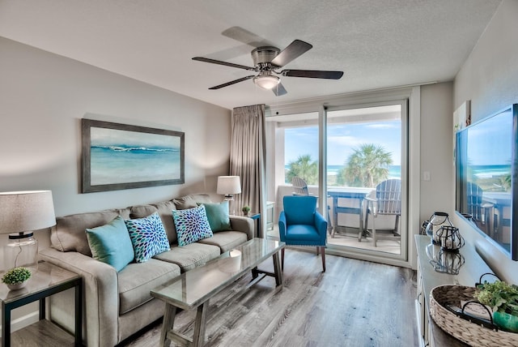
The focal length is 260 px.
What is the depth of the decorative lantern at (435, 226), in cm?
217.0
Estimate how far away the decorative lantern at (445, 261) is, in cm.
184.4
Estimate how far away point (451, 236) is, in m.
1.878
